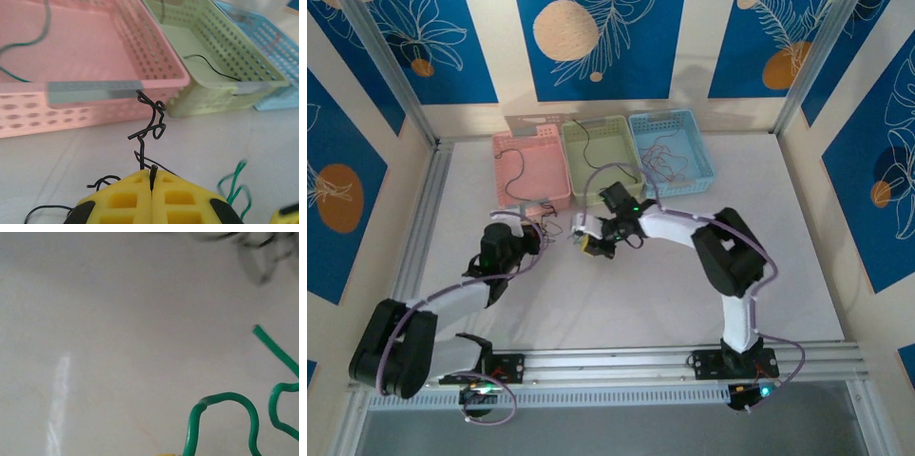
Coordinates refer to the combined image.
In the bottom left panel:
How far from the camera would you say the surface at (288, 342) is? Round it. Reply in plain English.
15 centimetres.
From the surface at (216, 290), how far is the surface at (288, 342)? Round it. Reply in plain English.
I get 5 centimetres.
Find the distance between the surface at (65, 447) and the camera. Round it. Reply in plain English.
I'd estimate 15 centimetres.
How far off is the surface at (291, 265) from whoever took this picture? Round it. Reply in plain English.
Close to 17 centimetres.
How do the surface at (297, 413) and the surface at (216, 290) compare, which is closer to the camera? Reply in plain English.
The surface at (297, 413).
